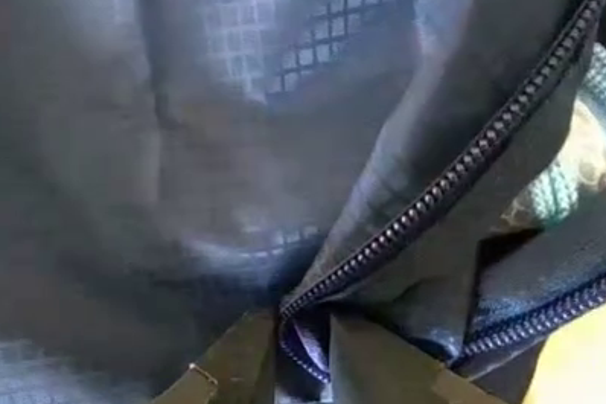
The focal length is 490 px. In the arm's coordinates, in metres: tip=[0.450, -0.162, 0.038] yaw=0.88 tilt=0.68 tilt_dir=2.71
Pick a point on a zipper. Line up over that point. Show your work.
Zipper: at (291, 346)
Where the gripper would land: (303, 322)
Gap right in the picture ~ -0.001 m
Gap up in the picture ~ -0.006 m
Picture right, in the arm's axes = (cos(yaw), sin(yaw)) = (cos(0.88), sin(0.88)) = (0.637, 0.771)
Picture up, in the arm's axes = (-sin(yaw), cos(yaw)) = (-0.771, 0.637)
Move = gap right * picture right + gap up * picture up = -0.001 * (0.637, 0.771) + (-0.006) * (-0.771, 0.637) = (0.004, -0.005) m
Target = tip + move = (0.450, -0.162) + (0.004, -0.005) = (0.454, -0.167) m
Distance to move = sqrt(0.004**2 + (-0.005)**2) = 0.006 m
Lined up before the move (within 0.02 m)? 0.006 < 0.02, so yes
